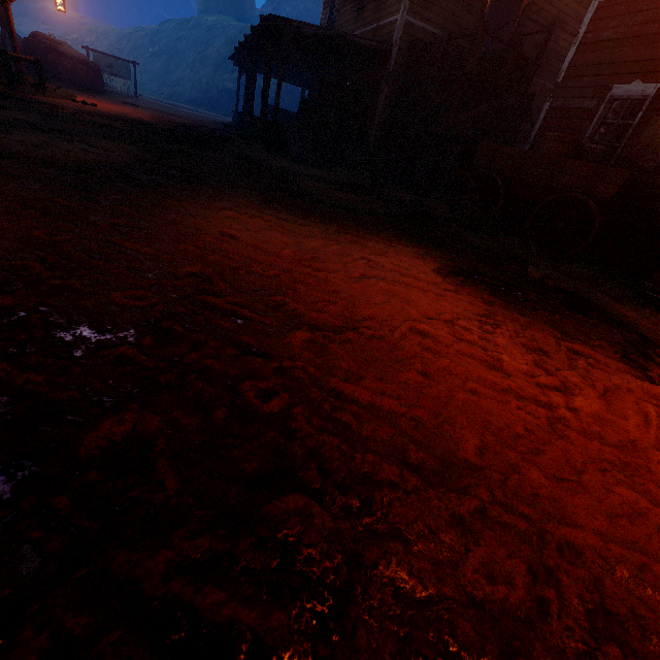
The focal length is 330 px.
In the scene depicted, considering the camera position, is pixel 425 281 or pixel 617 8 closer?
pixel 425 281

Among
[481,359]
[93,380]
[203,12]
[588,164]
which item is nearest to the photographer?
[93,380]

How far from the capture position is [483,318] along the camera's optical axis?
109 inches

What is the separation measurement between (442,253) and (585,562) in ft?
13.1

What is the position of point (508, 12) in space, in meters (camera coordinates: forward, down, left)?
(16.47, -15.83, -8.93)

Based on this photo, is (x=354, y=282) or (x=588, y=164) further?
(x=588, y=164)

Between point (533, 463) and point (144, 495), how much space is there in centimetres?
150

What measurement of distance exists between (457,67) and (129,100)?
1902cm

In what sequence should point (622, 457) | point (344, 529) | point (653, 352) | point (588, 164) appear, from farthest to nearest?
point (588, 164) > point (653, 352) > point (622, 457) > point (344, 529)

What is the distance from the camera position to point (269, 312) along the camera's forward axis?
6.56 ft

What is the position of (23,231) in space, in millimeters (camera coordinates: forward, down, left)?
(2146, -641, 1996)

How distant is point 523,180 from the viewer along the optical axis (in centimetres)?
657

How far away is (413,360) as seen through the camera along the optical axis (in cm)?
192

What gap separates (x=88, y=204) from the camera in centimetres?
286

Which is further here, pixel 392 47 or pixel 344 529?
pixel 392 47

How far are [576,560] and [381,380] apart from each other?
37.9 inches

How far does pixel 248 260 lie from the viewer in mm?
2648

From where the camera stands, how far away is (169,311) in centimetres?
176

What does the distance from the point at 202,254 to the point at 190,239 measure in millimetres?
301

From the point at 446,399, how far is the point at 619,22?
10555mm

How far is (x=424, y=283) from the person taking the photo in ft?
10.3

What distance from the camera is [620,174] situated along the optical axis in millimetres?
5453

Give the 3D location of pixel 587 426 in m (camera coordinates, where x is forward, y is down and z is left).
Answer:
(1.76, 0.52, -1.38)
